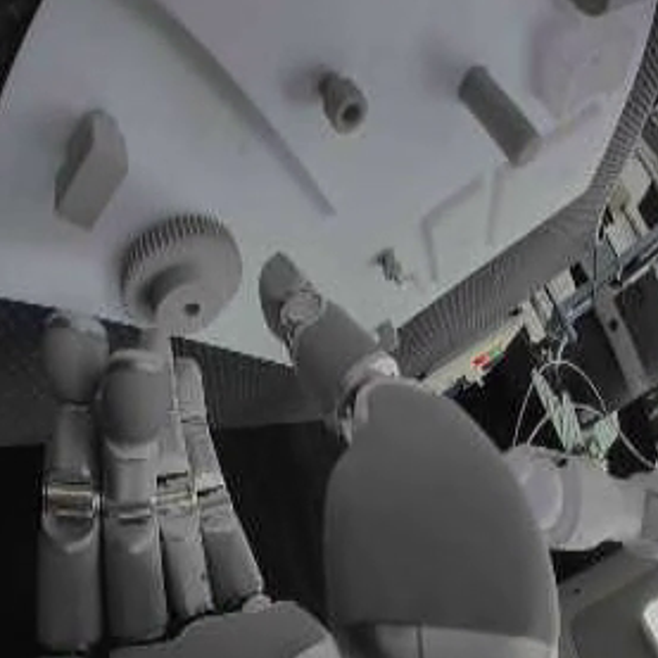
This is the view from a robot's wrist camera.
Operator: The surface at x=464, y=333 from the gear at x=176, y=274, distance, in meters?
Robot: 0.606 m
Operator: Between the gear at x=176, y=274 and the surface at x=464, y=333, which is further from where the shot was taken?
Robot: the surface at x=464, y=333
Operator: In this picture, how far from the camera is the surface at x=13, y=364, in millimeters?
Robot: 118 mm
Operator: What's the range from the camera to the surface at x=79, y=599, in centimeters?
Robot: 5.1 cm
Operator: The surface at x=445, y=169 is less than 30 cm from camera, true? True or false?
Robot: true
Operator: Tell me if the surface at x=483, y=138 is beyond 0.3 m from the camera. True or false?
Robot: false
